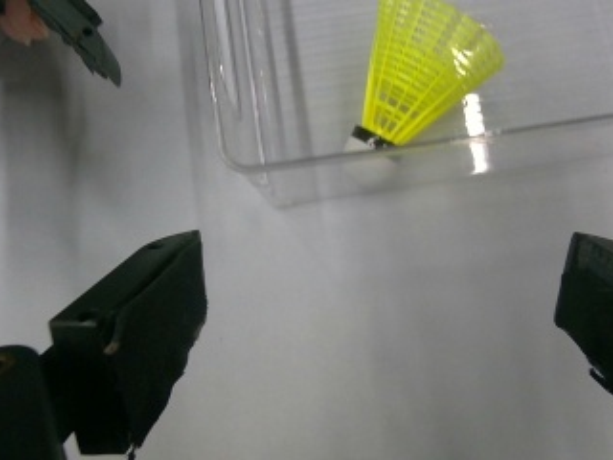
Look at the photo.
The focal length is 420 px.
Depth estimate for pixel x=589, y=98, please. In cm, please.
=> Close to 21.5 centimeters.
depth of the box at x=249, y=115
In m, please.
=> About 0.234 meters.
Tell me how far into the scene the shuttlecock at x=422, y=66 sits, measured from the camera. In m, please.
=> Approximately 0.191 meters.
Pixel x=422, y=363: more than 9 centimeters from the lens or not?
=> Yes
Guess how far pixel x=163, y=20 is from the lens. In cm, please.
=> The camera is 24.8 centimeters from pixel x=163, y=20.
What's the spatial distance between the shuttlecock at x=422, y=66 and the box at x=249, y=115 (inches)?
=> Roughly 3.8 inches in a straight line.
